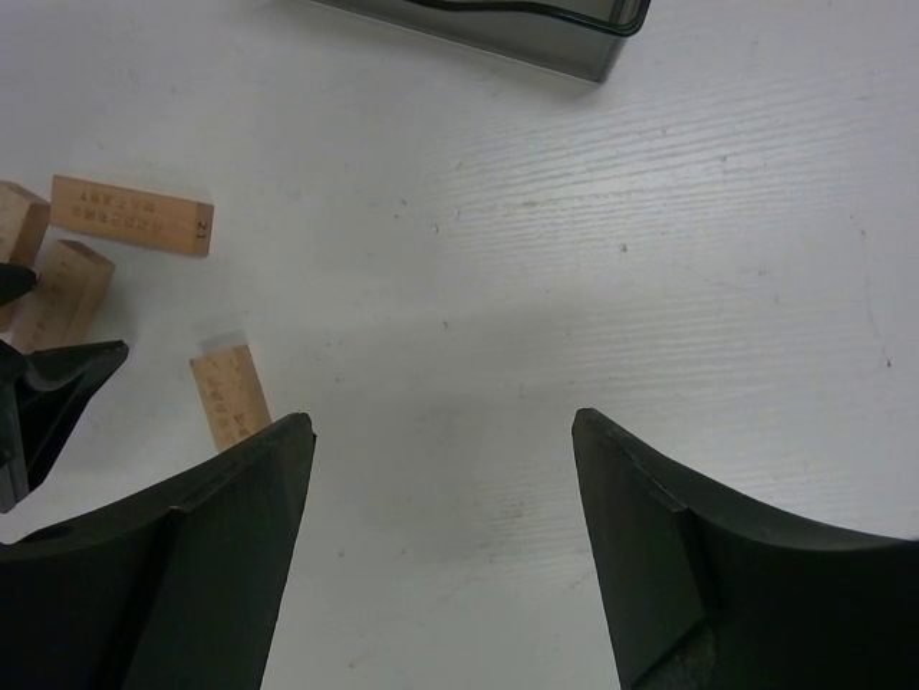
Operator: If the wood block located at (135, 216) gets towed away from the middle of the image, which side goes first, right or left? Format: JSON
Robot: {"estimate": "left"}
Operator: To close up the packing gap between the gripper and the wood block located at (135, 216), which direction should the wood block located at (135, 216) be pushed, as seen from the camera, right or left? Format: JSON
Robot: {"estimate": "right"}
